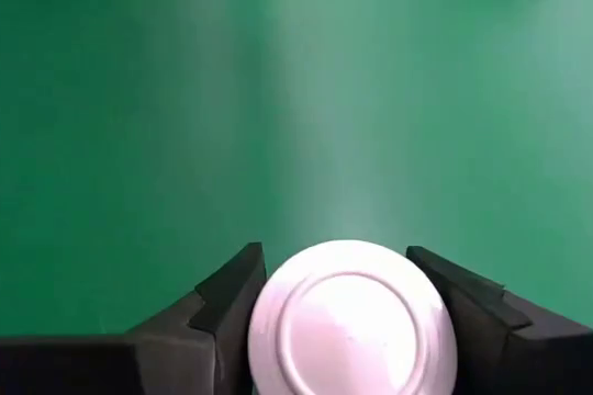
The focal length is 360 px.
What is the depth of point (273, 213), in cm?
21.1
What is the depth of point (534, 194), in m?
0.22
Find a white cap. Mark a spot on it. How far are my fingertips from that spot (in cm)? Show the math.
Where the fingertips would meet: pixel (338, 260), depth: about 10.9 cm
White cap: pixel (351, 330), depth: about 7.8 cm
Forward = object depth - fingertip depth = 7.8 - 10.9 = -3.1 cm
Right of the fingertips: about 0.0 cm
Down from the fingertips: about 1.0 cm
Total distance = sqrt(forward^2 + right^2 + down^2) = sqrt((-3.1)^2 + 0.0^2 + 1.0^2) = 3.3 cm
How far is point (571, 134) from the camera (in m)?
0.24
